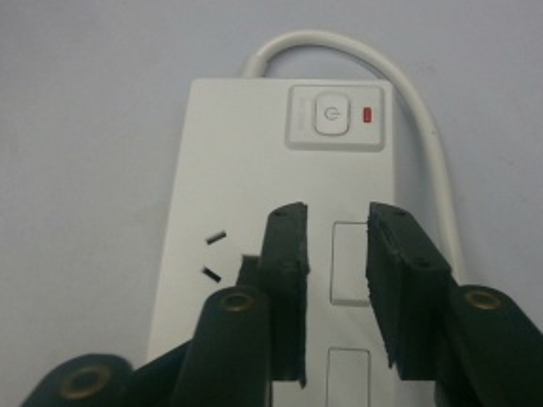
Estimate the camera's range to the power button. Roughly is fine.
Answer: That's 0.16 m.
